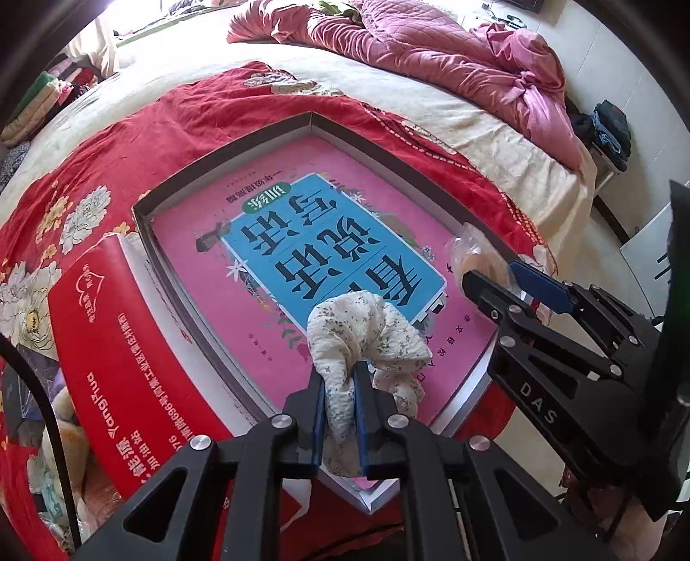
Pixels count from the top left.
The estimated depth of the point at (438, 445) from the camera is 0.068m.
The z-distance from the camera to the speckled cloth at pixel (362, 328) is 0.125m.
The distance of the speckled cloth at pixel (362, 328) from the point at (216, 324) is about 0.110m.
